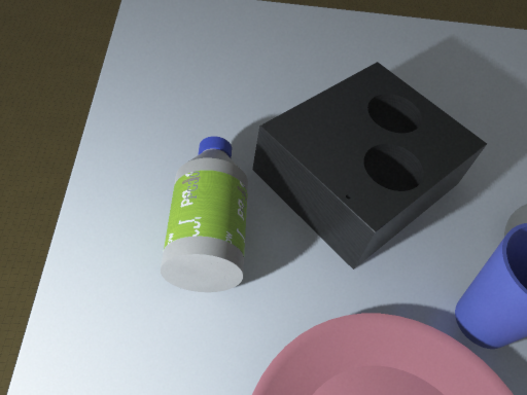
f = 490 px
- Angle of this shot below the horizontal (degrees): 53 degrees
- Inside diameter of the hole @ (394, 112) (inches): 2 in
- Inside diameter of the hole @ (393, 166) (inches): 2 in
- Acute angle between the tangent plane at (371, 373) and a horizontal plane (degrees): 0 degrees
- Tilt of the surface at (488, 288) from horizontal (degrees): 84 degrees
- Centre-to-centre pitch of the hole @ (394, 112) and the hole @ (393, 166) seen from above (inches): 3 in
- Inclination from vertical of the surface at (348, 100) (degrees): 90 degrees
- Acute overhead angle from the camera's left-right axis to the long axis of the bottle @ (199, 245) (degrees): 89 degrees
